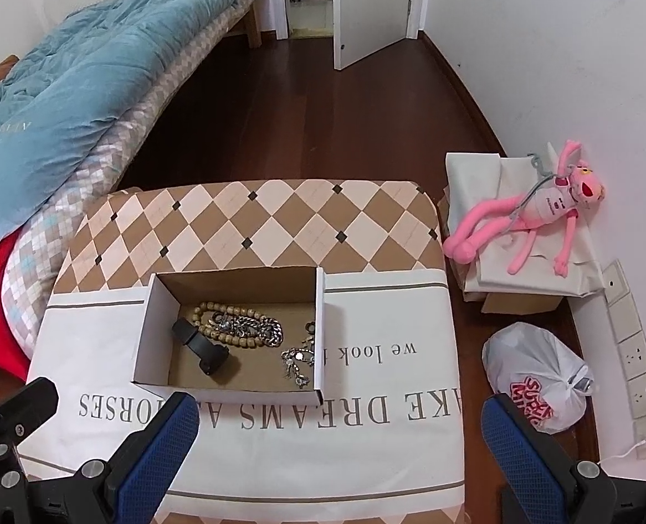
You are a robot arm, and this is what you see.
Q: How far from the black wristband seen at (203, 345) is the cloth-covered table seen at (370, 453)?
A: 0.194 meters.
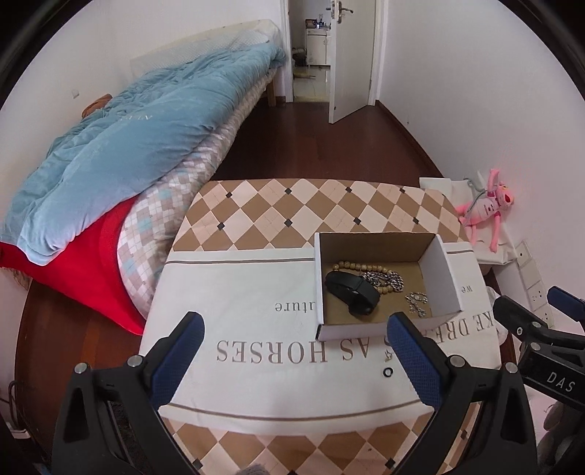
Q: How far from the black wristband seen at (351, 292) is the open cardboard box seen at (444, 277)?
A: 0.134 meters.
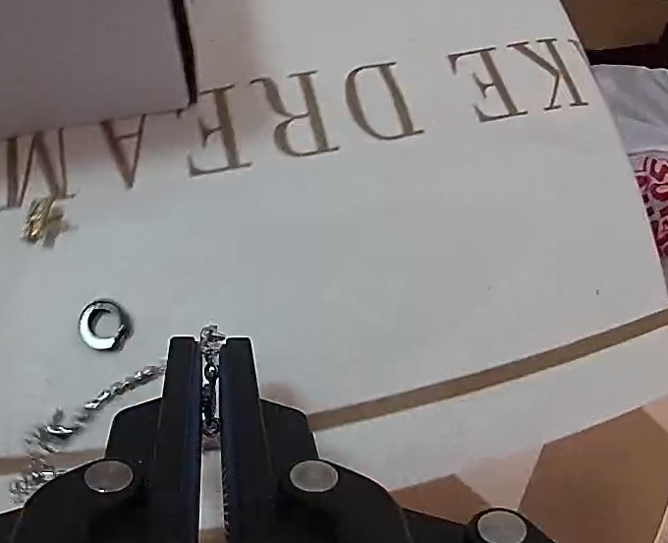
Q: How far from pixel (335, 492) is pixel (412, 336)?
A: 0.090 meters.
